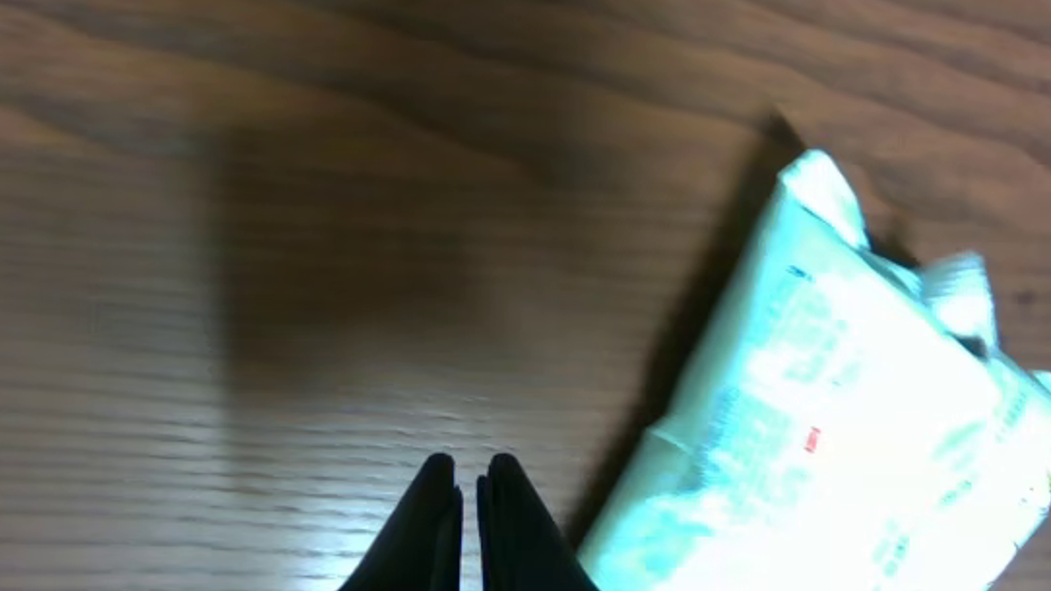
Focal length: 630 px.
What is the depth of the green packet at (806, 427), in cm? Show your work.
Real size ~ 7.8 cm
Edge pixels: (688, 364), (1023, 543)
Apparent size = sqrt((1023 - 688)**2 + (543 - 364)**2) = 380 px
Distance from the camera = focal length * real size / apparent size = 630 * 7.8 / 380 = 12.9 cm
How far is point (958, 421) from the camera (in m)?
0.119
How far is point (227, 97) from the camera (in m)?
0.120
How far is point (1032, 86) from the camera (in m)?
0.149
